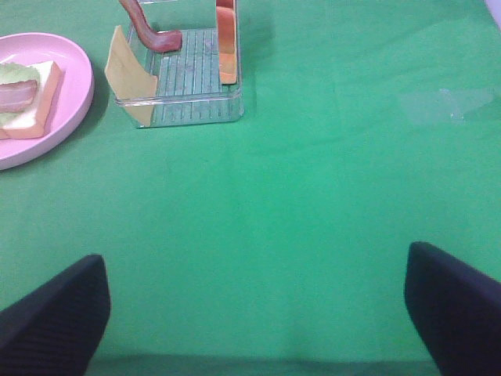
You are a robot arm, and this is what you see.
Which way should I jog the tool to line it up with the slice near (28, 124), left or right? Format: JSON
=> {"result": "left"}
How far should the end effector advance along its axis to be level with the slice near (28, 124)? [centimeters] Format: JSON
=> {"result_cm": 31}
